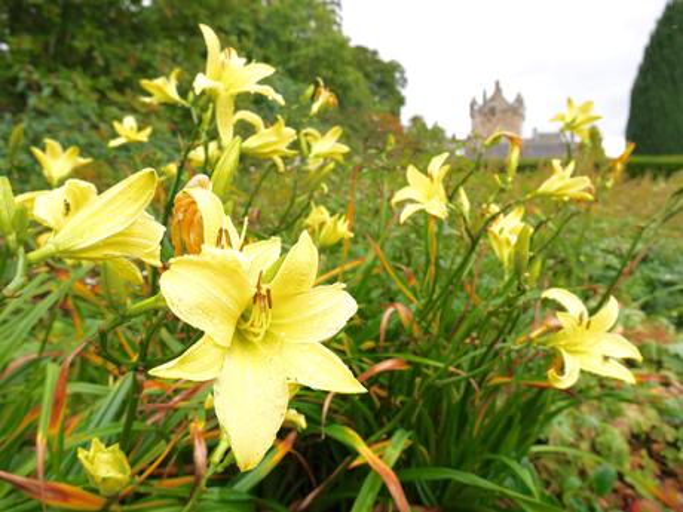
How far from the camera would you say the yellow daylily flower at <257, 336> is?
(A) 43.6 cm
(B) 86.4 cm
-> A
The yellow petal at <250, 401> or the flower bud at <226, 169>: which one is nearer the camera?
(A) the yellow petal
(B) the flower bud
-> A
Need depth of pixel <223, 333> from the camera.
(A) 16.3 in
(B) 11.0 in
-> A
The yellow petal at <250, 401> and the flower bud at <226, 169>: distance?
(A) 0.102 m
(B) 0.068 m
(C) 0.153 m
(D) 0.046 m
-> C
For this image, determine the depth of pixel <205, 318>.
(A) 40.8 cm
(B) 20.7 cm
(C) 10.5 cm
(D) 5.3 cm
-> A
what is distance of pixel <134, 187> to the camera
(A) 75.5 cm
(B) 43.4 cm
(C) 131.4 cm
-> B
